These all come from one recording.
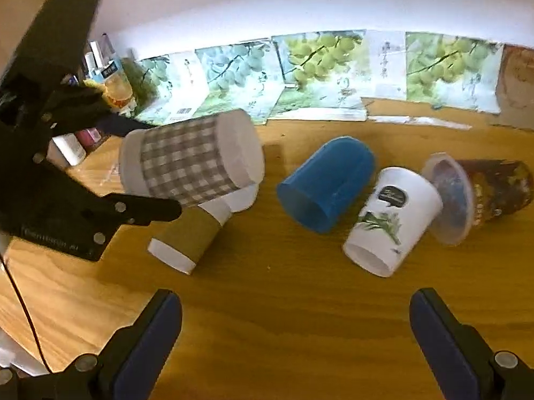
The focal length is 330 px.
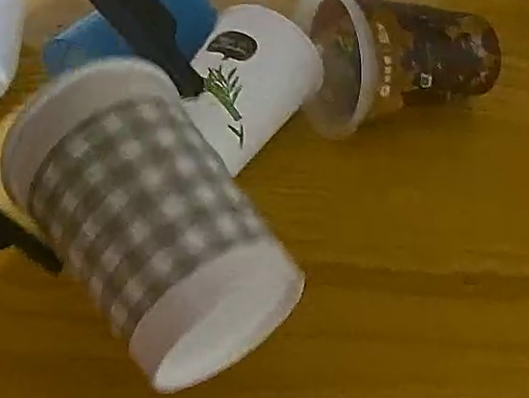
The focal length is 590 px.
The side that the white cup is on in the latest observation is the left.
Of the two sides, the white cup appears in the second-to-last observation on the right.
